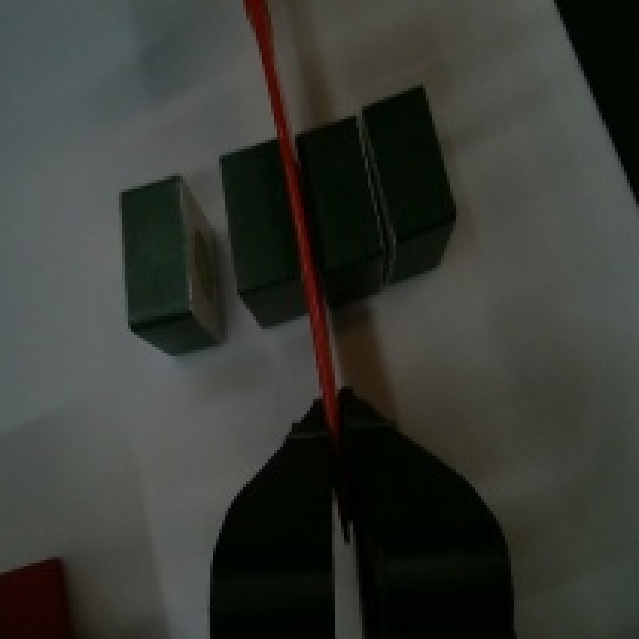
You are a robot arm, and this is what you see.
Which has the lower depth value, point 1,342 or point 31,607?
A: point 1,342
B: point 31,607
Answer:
B
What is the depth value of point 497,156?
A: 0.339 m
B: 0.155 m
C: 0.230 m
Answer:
B
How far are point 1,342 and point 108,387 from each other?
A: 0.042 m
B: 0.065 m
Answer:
A
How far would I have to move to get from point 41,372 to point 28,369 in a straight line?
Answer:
0.005 m.
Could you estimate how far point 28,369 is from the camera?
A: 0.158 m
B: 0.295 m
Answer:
A
